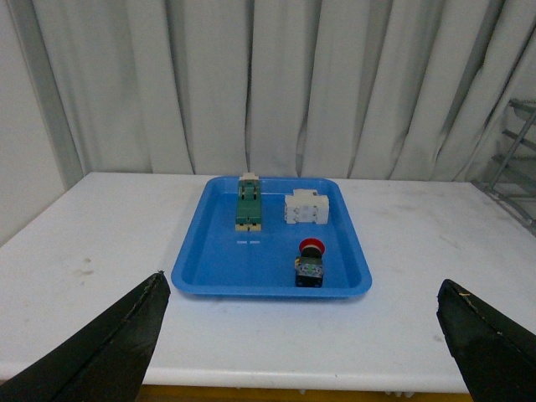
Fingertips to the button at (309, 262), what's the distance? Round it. 37 centimetres.
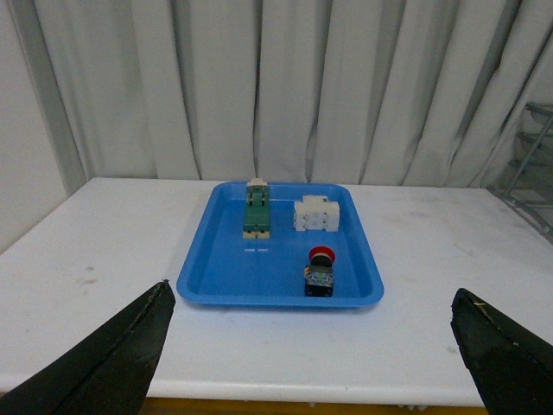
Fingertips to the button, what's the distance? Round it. 36 centimetres.
